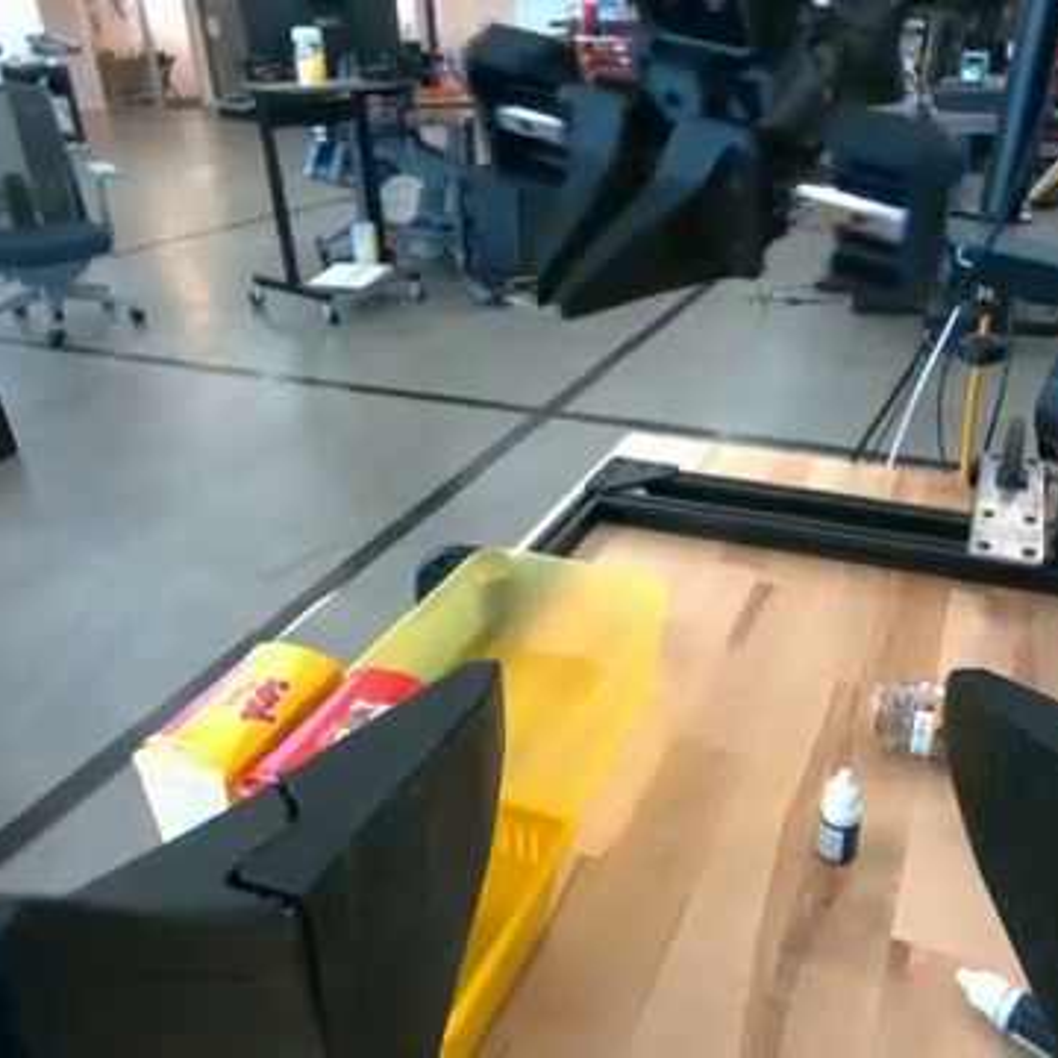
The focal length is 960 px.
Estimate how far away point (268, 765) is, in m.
0.331
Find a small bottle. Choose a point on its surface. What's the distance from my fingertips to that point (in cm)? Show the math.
Where the fingertips would meet: at (728, 704), depth ≈ 11.0 cm
Small bottle: at (839, 836), depth ≈ 44.0 cm
Forward = object depth - fingertip depth = 44.0 - 11.0 = 33.0 cm
Right of the fingertips ≈ 8.2 cm
Down from the fingertips ≈ 11.9 cm
Straight-line distance = sqrt(forward^2 + right^2 + down^2) = sqrt(33.0^2 + 8.2^2 + 11.9^2) = 36.0 cm
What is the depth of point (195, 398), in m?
3.351
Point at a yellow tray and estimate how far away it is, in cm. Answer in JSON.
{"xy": [530, 833], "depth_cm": 40.4}
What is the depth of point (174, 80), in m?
5.650
